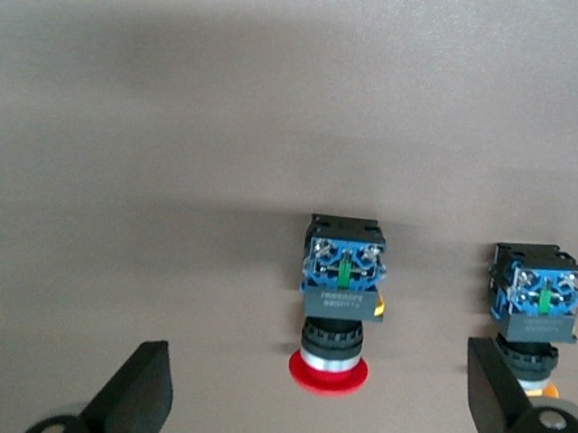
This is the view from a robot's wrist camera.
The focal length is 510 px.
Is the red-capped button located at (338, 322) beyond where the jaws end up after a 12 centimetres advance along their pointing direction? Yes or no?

no

